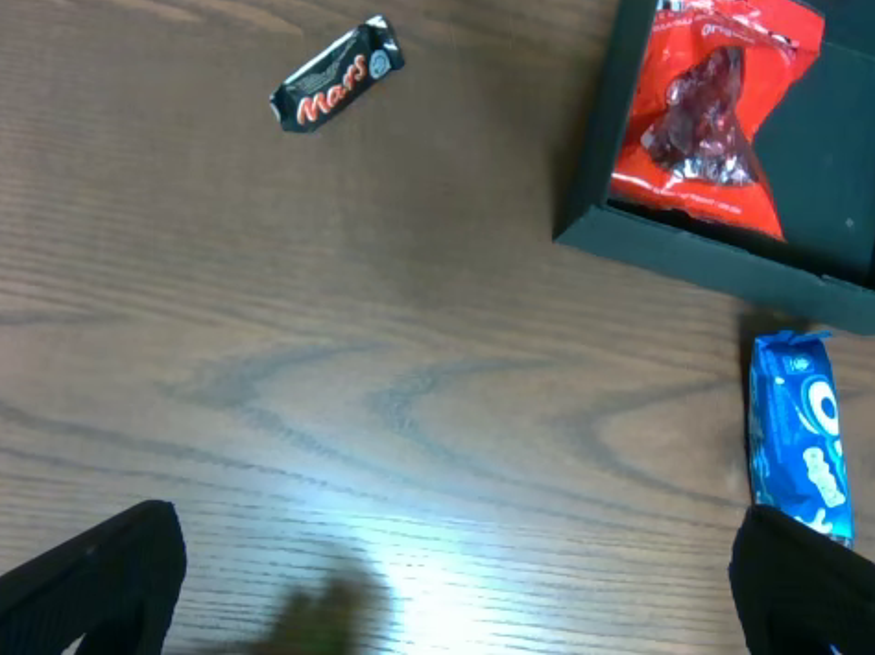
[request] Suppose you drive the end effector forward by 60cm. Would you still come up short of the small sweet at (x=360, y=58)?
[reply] no
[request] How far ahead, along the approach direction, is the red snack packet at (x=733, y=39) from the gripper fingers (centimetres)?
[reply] 29.5cm
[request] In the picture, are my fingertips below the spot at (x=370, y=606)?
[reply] no
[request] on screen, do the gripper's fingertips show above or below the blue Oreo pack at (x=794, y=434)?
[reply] below
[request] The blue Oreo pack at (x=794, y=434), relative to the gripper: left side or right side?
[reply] right
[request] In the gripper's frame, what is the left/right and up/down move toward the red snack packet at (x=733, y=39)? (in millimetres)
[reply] 155mm right, 68mm up
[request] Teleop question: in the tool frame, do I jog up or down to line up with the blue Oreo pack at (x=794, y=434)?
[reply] down
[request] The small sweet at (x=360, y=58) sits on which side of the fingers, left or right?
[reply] left
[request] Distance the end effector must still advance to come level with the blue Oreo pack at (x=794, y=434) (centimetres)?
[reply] 19.4cm
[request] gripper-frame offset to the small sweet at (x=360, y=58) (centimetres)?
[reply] 5.2cm left, 5.8cm up, 29.7cm forward
